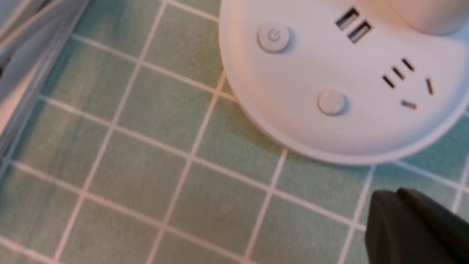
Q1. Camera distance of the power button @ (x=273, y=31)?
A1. Depth: 17.8 centimetres.

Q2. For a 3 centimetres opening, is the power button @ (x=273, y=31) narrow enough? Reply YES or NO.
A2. YES.

